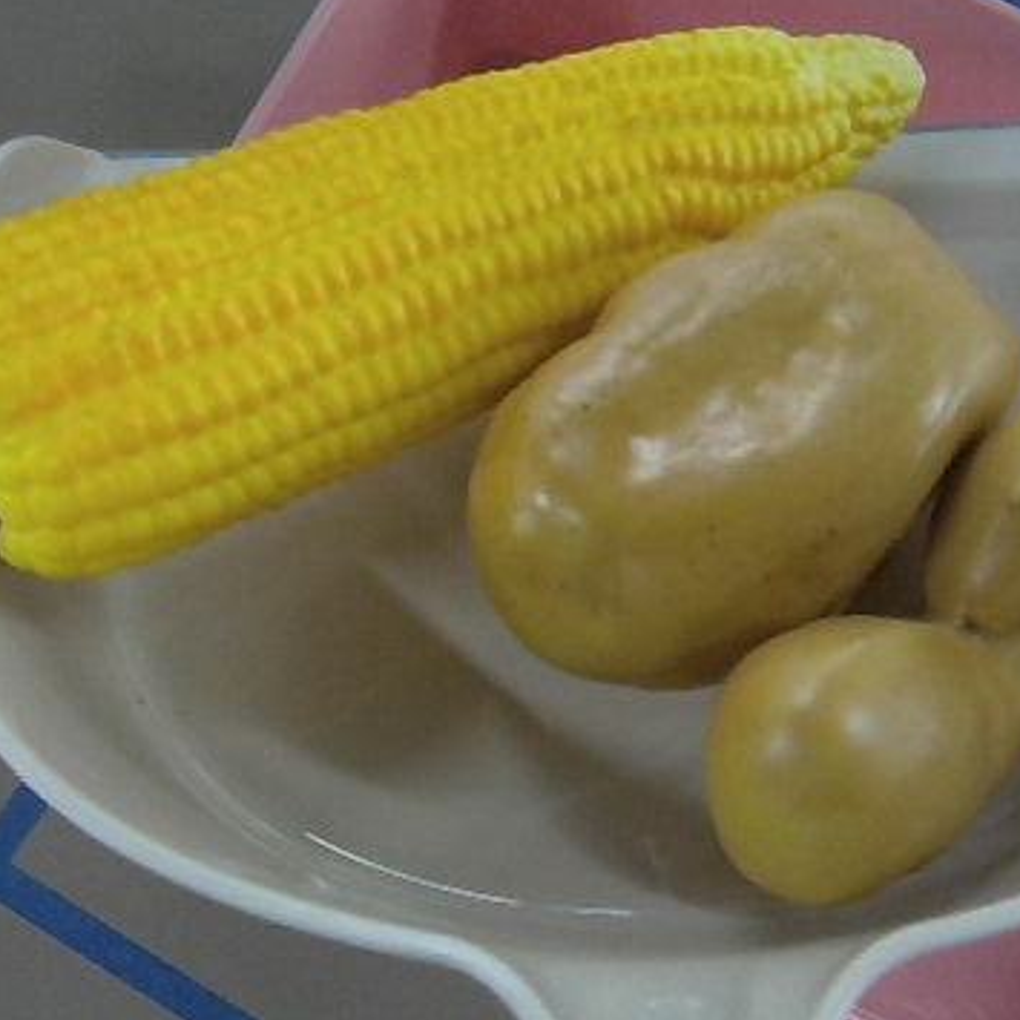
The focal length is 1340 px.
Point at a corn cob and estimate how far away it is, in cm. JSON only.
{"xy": [156, 357], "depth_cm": 16.3}
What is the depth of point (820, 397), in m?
0.179
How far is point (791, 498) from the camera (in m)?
0.178
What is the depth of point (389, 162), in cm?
18.4
